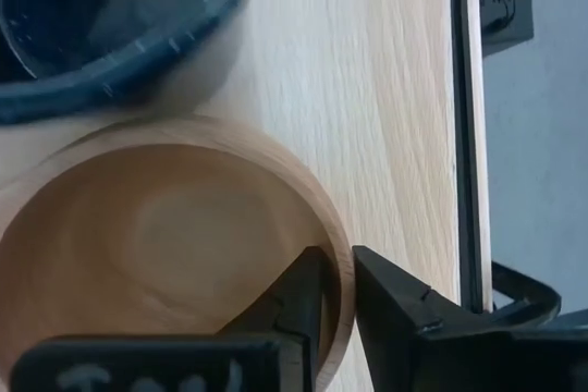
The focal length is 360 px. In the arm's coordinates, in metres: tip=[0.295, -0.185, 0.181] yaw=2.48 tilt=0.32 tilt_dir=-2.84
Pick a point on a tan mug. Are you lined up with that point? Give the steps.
Tan mug: pixel (158, 261)
Spot straight below the gripper: (334, 258)
Offset right in the image ≈ -0.058 m
Offset up in the image ≈ -0.007 m
Image right, in the arm's axes = (cos(yaw), sin(yaw)) = (cos(2.48), sin(2.48)) = (-0.789, 0.614)
Image up, in the arm's axes = (-sin(yaw), cos(yaw)) = (-0.614, -0.789)
Move = offset right × image right + offset up × image up = -0.058 × (-0.789, 0.614) + (-0.007) × (-0.614, -0.789) = (0.050, -0.030) m
Target = tip + move = (0.295, -0.185) + (0.050, -0.030) = (0.345, -0.215) m
Distance to move = √(0.050² + (-0.030)²) = 0.058 m
Lined up (within 0.02 m)? 0.058 ≥ 0.02, so no
